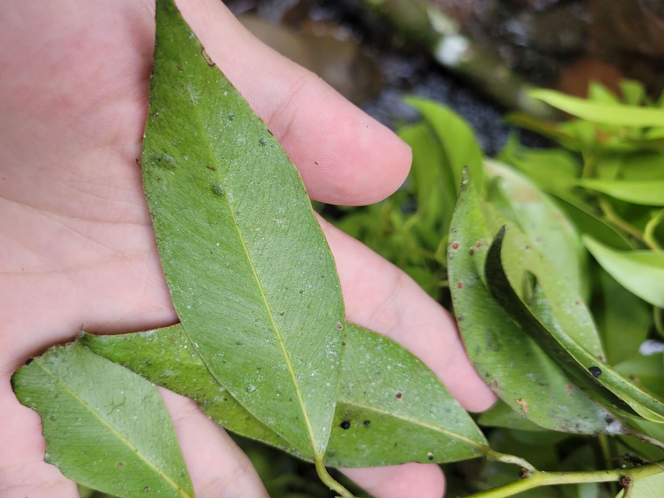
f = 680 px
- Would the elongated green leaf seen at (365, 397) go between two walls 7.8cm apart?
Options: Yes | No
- Yes
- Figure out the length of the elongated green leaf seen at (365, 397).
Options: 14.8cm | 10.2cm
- 10.2cm
